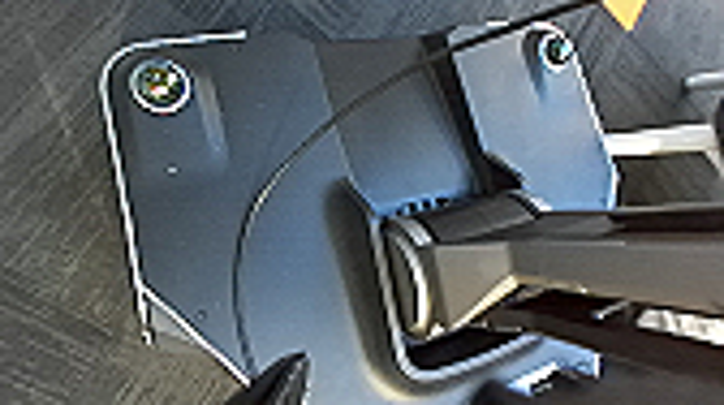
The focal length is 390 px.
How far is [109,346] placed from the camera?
595 mm

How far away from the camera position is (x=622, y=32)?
1029mm

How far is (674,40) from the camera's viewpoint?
3.580 feet

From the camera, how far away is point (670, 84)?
1083 millimetres

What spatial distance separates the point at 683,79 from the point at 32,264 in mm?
1575

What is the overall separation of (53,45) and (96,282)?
363 mm

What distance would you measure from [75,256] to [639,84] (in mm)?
1349

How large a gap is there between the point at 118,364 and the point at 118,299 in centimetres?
10.1

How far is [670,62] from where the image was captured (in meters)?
1.084

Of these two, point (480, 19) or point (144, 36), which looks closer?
point (144, 36)

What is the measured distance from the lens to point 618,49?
102.3cm

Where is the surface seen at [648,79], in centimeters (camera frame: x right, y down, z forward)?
(80.2, -36.8, 105.7)

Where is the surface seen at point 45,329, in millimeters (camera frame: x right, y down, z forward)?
(-458, 171, 564)

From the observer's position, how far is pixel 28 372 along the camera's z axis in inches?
21.84

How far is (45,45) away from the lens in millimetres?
571

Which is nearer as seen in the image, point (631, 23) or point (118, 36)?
point (118, 36)

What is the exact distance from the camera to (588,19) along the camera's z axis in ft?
3.248

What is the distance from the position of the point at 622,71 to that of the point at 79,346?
134.6 centimetres

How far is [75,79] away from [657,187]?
1.405m

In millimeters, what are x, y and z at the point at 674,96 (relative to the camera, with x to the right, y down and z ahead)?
(900, -331, 1089)
